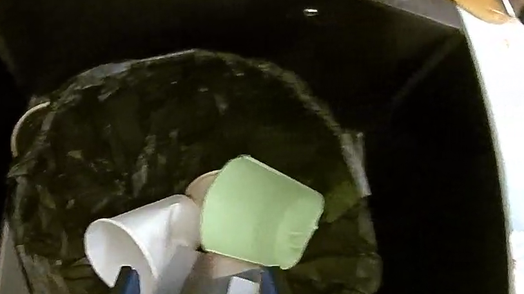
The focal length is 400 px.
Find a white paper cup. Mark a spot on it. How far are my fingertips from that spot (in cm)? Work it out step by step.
Where the fingertips would meet: pixel (201, 282), depth ≈ 13.1 cm
White paper cup: pixel (142, 238), depth ≈ 28.6 cm
Forward = object depth - fingertip depth = 28.6 - 13.1 = 15.5 cm
Right of the fingertips ≈ -4.4 cm
Down from the fingertips ≈ 0.9 cm
Total distance = sqrt(forward^2 + right^2 + down^2) = sqrt(15.5^2 + (-4.4)^2 + 0.9^2) = 16.1 cm
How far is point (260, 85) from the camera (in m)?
0.293
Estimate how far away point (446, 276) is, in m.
0.254
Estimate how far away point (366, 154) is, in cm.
40.8
